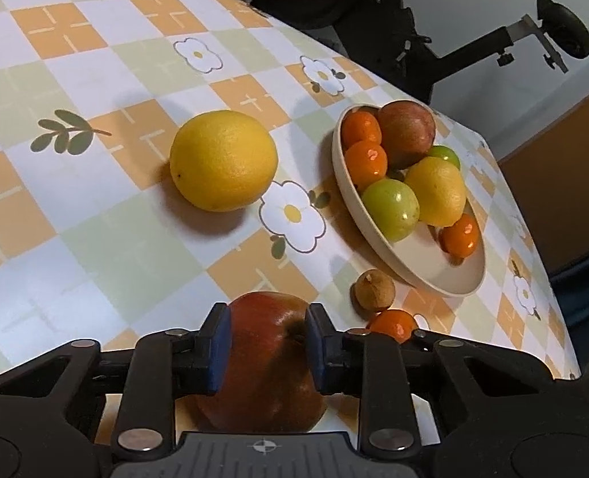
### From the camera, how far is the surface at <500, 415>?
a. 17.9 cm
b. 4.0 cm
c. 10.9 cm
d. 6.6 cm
d

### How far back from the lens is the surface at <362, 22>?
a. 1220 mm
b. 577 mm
a

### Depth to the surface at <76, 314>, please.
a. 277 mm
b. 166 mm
b

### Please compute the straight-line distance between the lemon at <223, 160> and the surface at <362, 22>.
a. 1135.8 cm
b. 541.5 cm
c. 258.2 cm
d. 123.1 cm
d

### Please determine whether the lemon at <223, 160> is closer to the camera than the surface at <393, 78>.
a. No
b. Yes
b

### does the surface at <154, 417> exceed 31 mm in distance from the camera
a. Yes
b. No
a

